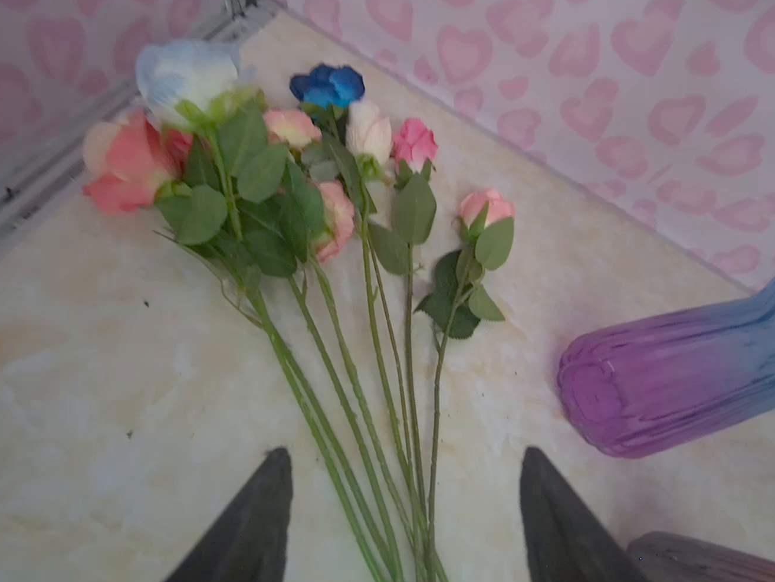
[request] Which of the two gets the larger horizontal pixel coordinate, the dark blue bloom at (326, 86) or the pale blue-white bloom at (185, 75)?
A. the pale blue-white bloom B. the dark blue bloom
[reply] B. the dark blue bloom
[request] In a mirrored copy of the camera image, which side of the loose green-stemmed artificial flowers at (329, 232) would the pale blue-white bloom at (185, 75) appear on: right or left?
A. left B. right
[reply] B. right
